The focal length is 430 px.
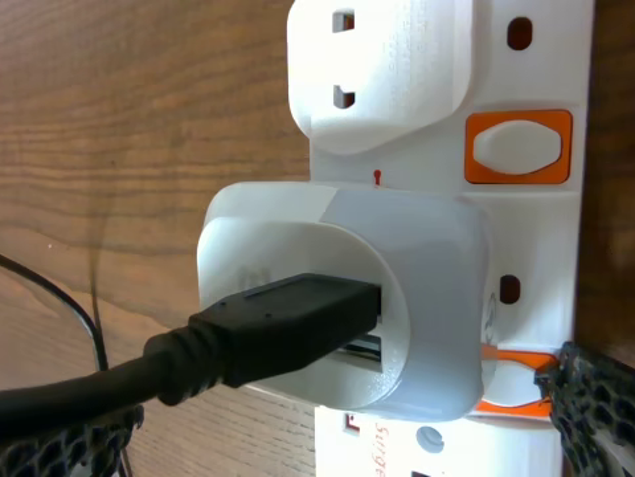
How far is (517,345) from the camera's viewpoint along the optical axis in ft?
0.319

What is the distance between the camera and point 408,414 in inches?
3.10

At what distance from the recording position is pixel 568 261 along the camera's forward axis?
0.093 metres

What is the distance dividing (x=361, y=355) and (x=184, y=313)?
134 millimetres

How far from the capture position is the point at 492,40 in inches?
3.51

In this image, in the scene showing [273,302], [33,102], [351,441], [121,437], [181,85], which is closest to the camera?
[273,302]

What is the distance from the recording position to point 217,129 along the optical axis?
170 millimetres

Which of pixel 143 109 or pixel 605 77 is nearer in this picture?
pixel 605 77

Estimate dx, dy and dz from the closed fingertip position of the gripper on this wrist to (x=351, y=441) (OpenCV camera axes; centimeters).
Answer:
(0.9, 2.4, 2.9)

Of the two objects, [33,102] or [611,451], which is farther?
[33,102]

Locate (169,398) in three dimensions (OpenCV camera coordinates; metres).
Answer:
(-0.017, 0.018, 0.049)

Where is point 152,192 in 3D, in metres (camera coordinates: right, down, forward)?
(-0.075, -0.021, 0.196)

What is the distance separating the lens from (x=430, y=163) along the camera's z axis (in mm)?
100

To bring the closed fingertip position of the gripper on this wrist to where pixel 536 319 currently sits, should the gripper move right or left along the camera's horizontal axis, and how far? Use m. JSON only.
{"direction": "right", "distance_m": 0.048}

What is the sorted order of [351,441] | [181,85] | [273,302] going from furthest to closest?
[181,85] → [351,441] → [273,302]

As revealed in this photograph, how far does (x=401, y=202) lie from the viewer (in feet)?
0.262

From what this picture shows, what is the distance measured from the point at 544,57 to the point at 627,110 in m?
0.030

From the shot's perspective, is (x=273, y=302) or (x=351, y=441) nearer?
(x=273, y=302)

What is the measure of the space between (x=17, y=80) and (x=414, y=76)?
253 mm

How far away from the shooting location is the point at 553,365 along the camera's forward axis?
0.096 m

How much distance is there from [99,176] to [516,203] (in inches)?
7.82

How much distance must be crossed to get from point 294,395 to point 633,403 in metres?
0.060

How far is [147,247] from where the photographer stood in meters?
0.203

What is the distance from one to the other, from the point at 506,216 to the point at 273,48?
0.335 feet

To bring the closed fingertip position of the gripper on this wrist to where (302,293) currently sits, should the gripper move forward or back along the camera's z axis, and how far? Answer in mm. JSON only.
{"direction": "back", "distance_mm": 27}

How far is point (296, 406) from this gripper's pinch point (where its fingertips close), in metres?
0.078

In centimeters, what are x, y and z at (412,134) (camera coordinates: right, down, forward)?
(2.2, -2.4, 9.9)
